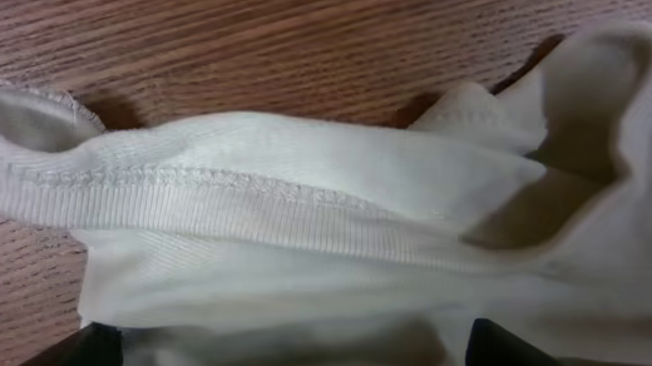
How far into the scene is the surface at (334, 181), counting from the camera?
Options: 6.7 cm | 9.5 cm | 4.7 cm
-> 9.5 cm
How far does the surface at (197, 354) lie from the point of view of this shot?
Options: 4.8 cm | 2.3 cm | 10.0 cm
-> 10.0 cm
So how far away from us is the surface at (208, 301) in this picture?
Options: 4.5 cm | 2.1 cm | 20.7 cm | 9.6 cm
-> 9.6 cm
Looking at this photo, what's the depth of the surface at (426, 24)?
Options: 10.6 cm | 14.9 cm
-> 10.6 cm
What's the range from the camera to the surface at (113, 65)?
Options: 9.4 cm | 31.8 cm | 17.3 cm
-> 9.4 cm
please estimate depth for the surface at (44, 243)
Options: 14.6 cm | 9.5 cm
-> 9.5 cm
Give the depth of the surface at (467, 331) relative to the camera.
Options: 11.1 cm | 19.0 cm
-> 11.1 cm
